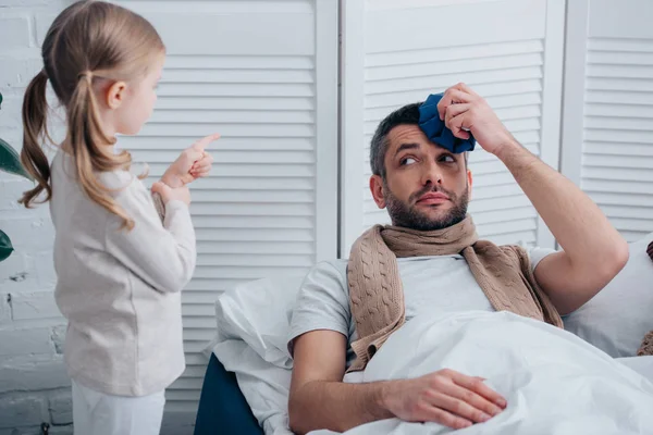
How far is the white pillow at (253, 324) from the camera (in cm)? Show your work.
Opposite edges: (281, 274), (281, 367)
Actual span ≈ 20.3 cm
Span in the image = 367 - 274 = 93 px
Focal length ≈ 940 px
Distance = focal length * actual span / span in the image = 940 * 20.3 / 93 = 205.2 cm
